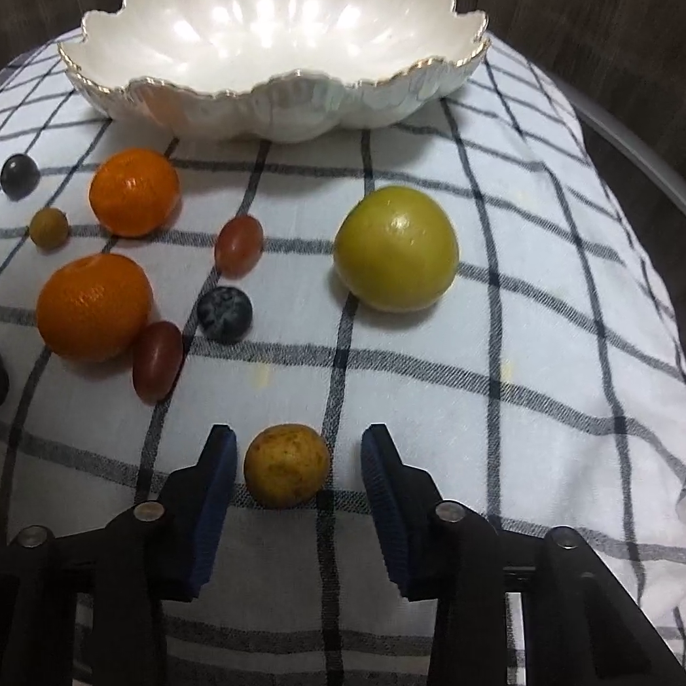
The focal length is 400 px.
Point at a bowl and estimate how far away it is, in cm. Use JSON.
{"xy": [265, 48], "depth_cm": 27.0}
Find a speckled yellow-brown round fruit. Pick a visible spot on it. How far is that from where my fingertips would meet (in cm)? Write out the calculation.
Where the fingertips would meet: at (301, 437), depth ≈ 12.9 cm
Speckled yellow-brown round fruit: at (287, 459), depth ≈ 11.2 cm
Forward = object depth − fingertip depth = 11.2 − 12.9 = -1.7 cm
Right of the fingertips ≈ -0.4 cm
Down from the fingertips ≈ 0.2 cm
Total distance = √(forward² + right² + down²) = √((-1.7)² + (-0.4)² + 0.2²) = 1.8 cm
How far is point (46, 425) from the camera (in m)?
0.135
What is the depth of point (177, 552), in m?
0.068
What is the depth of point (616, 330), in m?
0.149
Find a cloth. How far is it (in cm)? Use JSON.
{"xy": [541, 391], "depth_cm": 14.0}
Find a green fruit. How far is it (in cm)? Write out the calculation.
Pixel: (396, 252)
Edges: (351, 210), (444, 291)
Span in the image = √((444 − 351)² + (291 − 210)²) = 123 px
Physical span ≈ 4.3 cm
Depth = focal length × physical span ÷ span in the image = 400 × 4.3 ÷ 123 = 14.0 cm
